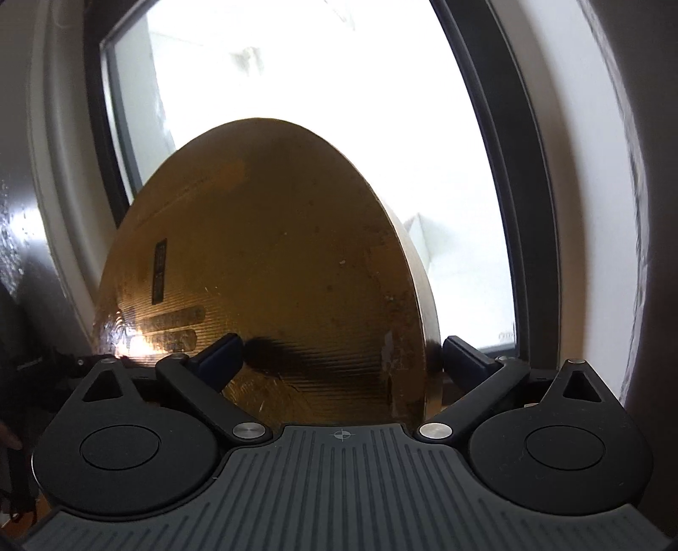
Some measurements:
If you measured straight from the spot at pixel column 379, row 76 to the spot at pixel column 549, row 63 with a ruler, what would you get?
12.9 centimeters.
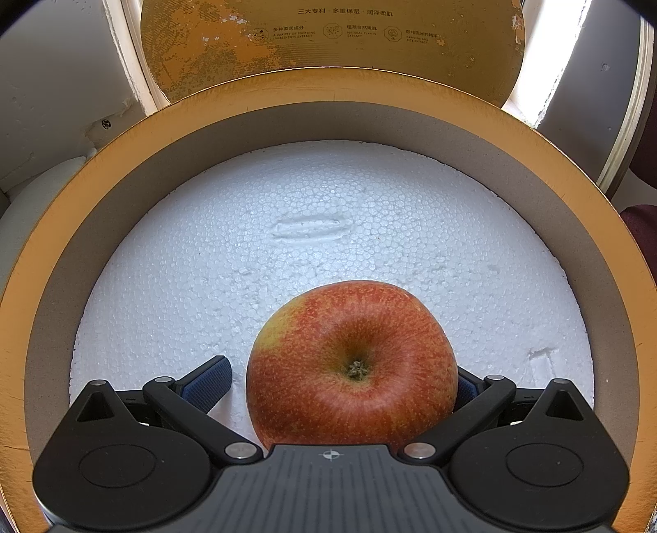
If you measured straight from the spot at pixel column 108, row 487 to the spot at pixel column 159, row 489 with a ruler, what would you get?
1.1 centimeters.
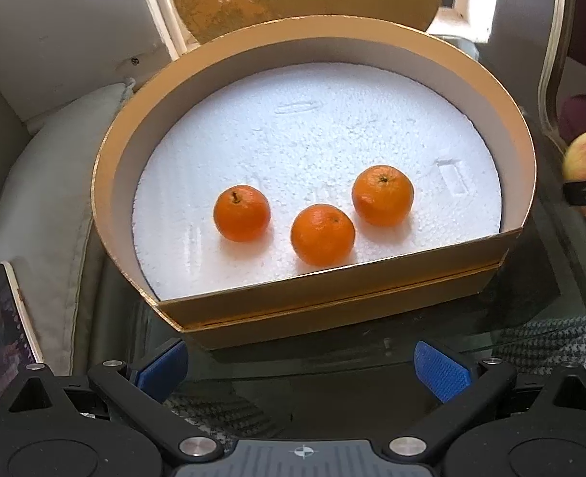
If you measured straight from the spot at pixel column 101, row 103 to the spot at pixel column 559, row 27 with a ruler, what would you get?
65.8 centimeters.
